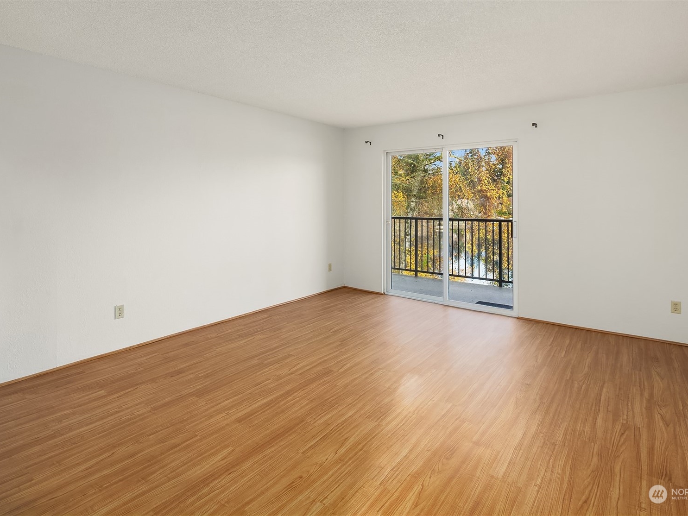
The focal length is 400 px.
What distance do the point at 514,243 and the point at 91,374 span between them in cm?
431

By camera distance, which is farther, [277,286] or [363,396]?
[277,286]

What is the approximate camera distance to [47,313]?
3052mm

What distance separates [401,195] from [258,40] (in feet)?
11.0

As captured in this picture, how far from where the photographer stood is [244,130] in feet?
14.8

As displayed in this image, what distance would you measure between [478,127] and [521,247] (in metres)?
1.50

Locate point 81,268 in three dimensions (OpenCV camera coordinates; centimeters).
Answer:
(-213, 8, 324)

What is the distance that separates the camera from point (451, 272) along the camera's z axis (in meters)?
5.37

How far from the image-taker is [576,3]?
2.22 m

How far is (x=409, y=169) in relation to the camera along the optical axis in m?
5.54

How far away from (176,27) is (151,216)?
1.74 metres

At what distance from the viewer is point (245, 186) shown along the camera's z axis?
458 centimetres

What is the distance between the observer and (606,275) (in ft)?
13.2

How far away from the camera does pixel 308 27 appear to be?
251cm

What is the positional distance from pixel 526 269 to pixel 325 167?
2.99m

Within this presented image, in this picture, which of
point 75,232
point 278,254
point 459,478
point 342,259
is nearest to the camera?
point 459,478

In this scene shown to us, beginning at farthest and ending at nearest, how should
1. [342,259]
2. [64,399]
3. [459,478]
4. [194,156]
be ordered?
1. [342,259]
2. [194,156]
3. [64,399]
4. [459,478]

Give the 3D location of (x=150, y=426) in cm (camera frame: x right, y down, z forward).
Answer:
(-112, 97, 231)

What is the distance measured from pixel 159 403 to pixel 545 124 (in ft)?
14.5

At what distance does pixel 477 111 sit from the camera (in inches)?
185

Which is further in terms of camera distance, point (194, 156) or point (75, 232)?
point (194, 156)

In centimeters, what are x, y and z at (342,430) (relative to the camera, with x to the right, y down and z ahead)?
(-1, 97, 227)
